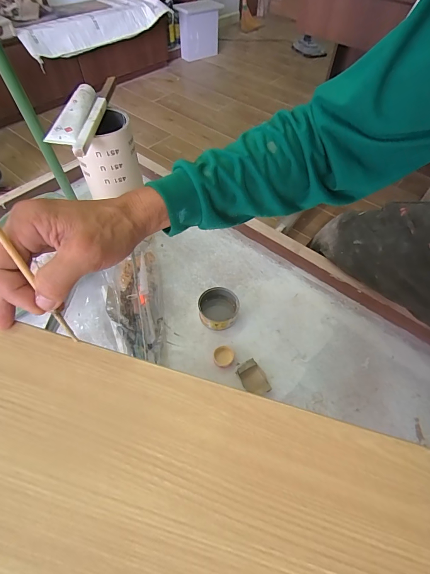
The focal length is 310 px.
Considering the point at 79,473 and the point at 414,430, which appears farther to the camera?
the point at 414,430

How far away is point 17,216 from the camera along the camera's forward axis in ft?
0.682

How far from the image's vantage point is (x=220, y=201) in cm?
28.6

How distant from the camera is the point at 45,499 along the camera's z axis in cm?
20.0

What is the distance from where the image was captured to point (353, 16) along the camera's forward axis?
101.2 cm

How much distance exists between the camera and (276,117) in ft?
0.978

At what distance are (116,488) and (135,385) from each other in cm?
6.3

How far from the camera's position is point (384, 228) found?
57.4 cm

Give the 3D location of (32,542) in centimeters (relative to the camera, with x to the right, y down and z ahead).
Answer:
(-10.4, 14.4, 18.9)

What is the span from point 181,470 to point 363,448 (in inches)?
4.90

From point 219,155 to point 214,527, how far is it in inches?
10.99

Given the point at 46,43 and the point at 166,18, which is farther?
the point at 166,18

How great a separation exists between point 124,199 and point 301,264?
57.5cm

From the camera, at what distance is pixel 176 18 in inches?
81.28

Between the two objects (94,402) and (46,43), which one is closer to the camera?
(94,402)

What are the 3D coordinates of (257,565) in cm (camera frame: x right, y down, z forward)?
(2.4, 15.6, 18.5)

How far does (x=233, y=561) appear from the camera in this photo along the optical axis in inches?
7.30

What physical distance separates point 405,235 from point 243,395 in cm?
47.3

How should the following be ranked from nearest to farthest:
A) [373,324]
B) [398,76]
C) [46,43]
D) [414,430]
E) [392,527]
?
[392,527] → [398,76] → [414,430] → [373,324] → [46,43]

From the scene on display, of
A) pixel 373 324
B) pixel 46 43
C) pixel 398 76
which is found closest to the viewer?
pixel 398 76

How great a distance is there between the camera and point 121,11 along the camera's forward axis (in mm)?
1826

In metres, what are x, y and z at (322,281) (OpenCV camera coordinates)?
(0.260, -0.015, 0.730)

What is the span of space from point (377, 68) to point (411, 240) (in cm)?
36.9
